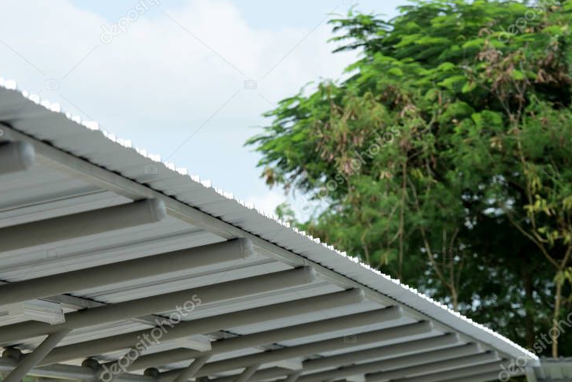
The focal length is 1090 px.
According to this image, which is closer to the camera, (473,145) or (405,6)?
(473,145)

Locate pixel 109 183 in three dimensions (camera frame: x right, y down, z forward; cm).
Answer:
(-57, -2, 352)

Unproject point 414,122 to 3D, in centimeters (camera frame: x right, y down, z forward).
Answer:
(213, -114, 1802)

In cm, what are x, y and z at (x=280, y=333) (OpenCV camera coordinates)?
(-3, 96, 733)

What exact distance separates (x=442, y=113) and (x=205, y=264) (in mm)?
14479

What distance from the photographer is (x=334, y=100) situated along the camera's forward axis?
2034 cm

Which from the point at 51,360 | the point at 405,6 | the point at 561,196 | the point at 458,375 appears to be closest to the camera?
the point at 51,360

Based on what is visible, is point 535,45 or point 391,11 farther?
point 391,11

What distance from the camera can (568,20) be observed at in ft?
63.3

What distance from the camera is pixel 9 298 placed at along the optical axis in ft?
15.8

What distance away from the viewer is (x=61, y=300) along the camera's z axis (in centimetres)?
557

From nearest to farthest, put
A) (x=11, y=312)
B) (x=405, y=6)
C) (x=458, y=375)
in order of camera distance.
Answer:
(x=11, y=312)
(x=458, y=375)
(x=405, y=6)

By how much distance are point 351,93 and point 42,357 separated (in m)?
14.4

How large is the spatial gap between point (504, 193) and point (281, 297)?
1216 cm

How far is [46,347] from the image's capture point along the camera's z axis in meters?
5.42

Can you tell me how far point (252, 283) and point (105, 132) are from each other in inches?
97.5

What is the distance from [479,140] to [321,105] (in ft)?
11.7

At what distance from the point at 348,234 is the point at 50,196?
1405 cm

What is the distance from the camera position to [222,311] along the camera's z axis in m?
6.86

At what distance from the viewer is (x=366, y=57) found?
21.7 meters

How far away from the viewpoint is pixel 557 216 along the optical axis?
59.0 ft

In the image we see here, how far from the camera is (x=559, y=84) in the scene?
18622 millimetres
